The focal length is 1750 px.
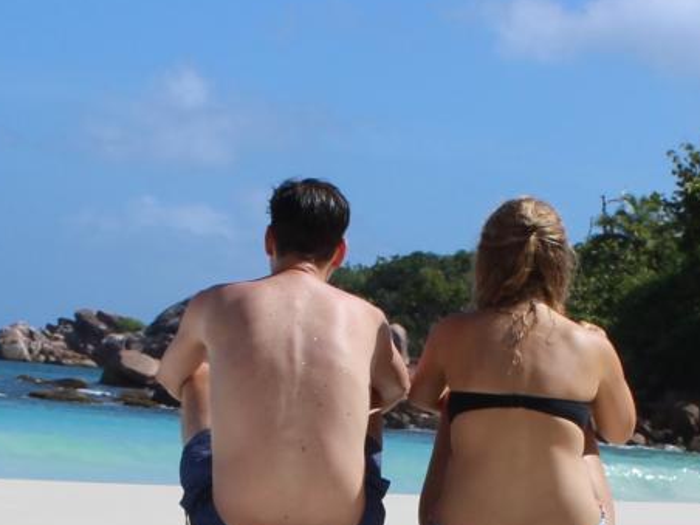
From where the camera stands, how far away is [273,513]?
5.43m

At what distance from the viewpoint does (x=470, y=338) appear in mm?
5462

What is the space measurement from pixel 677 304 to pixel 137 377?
16.5 metres

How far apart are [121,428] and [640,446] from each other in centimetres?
1004

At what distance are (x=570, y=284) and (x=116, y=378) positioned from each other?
46.0 m

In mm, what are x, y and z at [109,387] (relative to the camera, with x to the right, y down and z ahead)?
(-6945, 3625, 51103)

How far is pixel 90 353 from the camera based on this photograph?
78.4m

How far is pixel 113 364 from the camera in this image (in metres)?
50.9

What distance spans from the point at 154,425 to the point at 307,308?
28.2m

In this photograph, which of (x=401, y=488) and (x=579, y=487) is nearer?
(x=579, y=487)

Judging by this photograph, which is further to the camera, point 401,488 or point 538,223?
point 401,488

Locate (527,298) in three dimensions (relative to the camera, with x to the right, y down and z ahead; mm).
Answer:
(558, 112, 5490)

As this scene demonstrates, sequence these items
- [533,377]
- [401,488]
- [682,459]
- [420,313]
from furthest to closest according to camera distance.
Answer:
[420,313]
[682,459]
[401,488]
[533,377]

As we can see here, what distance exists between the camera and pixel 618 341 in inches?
1617

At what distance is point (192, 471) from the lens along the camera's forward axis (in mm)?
5601

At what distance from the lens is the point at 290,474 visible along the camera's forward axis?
5.41 meters

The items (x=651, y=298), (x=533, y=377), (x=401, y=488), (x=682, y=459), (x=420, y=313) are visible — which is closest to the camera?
(x=533, y=377)

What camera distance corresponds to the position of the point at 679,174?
40.1 meters

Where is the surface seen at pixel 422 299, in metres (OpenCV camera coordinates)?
(2.53, 1.31, 61.53)

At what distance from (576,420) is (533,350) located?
260 millimetres

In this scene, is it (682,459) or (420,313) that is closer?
(682,459)

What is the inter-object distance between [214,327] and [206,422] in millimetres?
417

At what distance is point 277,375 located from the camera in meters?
5.37
